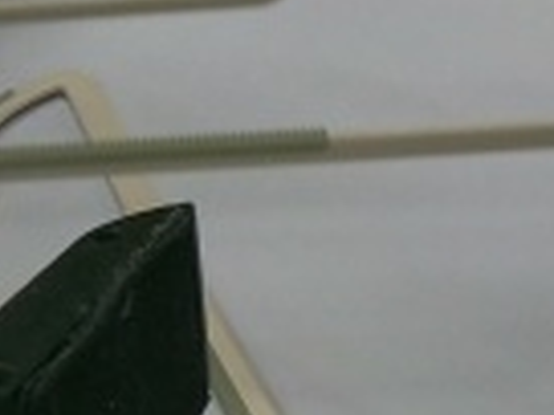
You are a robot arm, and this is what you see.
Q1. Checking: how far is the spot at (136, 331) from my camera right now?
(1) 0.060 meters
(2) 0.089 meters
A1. 2

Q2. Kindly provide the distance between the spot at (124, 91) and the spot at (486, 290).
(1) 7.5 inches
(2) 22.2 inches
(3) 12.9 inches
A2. 1

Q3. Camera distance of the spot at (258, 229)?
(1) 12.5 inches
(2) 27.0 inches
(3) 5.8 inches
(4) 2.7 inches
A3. 1

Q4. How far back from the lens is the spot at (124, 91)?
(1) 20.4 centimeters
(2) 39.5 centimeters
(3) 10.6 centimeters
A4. 2

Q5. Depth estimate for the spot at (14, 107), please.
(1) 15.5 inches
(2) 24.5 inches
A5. 1

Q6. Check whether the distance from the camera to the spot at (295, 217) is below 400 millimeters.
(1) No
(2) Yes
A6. 2

